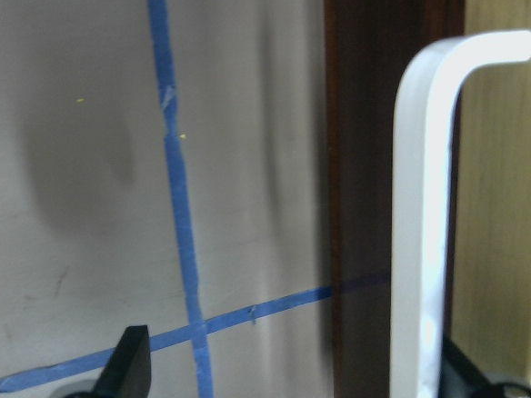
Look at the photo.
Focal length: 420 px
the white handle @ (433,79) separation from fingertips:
0.105 metres
